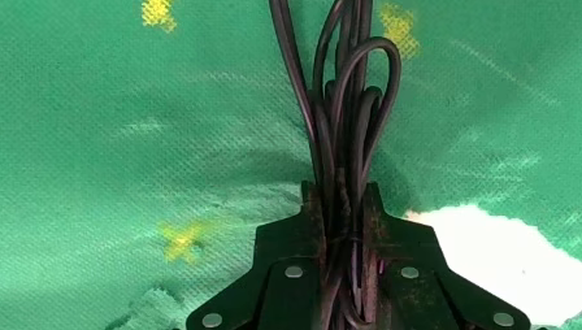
Operator: how far is it the spot at pixel (29, 61) to the spot at pixel (295, 4)
A: 12.7 cm
B: 21.3 cm
C: 7.5 cm
D: 4.5 cm
Robot: C
Operator: What is the distance between the camera and the spot at pixel (243, 148)?
A: 35.4 cm
B: 75.7 cm
C: 16.6 cm
Robot: C
Operator: The spot at pixel (541, 3) to the spot at pixel (21, 151), how far?
A: 10.8 cm
B: 15.5 cm
Robot: B
Operator: what depth is the spot at pixel (29, 61) at
A: 33.8 cm
B: 7.5 cm
C: 15.9 cm
D: 72.0 cm
Robot: C
